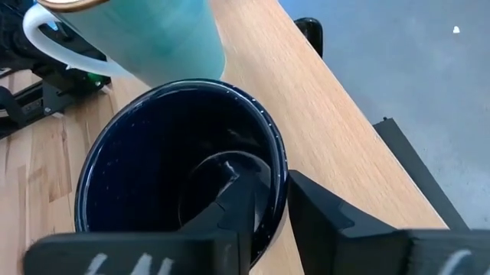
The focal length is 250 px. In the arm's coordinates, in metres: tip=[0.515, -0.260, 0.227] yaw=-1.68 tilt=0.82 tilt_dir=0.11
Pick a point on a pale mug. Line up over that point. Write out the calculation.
Pale mug: pixel (145, 34)
Going straight down, the gripper lands at: (273, 180)
Gap right in the picture ≈ -0.078 m
Gap up in the picture ≈ 0.099 m
Picture right, in the arm's axes = (cos(yaw), sin(yaw)) = (cos(-1.68), sin(-1.68)) = (-0.109, -0.994)
Picture up, in the arm's axes = (-sin(yaw), cos(yaw)) = (0.994, -0.109)
Move = gap right · picture right + gap up · picture up = -0.078 · (-0.109, -0.994) + 0.099 · (0.994, -0.109) = (0.107, 0.067) m
New position = tip + move = (0.515, -0.260) + (0.107, 0.067) = (0.622, -0.193) m
Length of the move = √(0.107² + 0.067²) = 0.126 m
Lined up already (within 0.02 m)? 0.126 ≥ 0.02, so no
